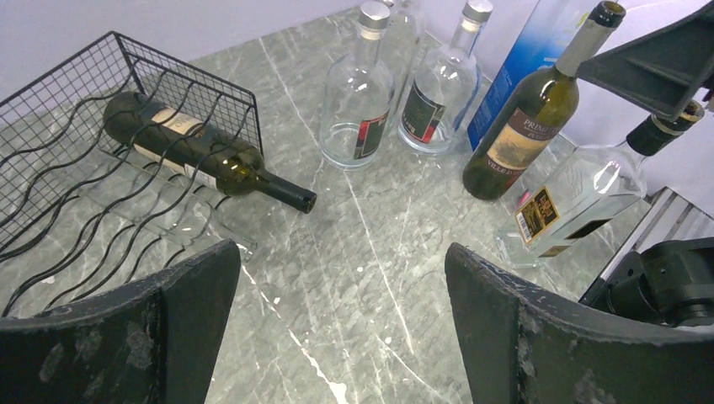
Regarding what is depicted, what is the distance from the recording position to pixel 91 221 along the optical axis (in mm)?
454

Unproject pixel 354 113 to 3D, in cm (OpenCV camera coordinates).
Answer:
(-0.2, -11.6, 46.2)

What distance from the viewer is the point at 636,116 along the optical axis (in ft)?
2.042

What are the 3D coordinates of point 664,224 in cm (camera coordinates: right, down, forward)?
(51.6, 3.3, 60.0)

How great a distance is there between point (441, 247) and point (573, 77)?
261 millimetres

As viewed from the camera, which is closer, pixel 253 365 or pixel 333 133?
pixel 253 365

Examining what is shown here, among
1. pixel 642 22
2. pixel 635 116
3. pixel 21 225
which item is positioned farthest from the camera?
pixel 635 116

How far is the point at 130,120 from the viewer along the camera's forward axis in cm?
46.0

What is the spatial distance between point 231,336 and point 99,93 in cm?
44.4

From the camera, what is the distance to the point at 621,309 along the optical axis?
0.463 m

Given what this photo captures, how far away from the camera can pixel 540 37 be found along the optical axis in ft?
1.514

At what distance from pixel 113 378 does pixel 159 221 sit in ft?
1.479

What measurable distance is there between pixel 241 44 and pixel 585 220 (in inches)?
25.10

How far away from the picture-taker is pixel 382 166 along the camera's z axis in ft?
1.892

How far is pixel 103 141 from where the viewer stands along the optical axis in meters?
0.516

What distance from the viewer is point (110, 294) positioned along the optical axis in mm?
88

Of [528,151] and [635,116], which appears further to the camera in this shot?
[635,116]
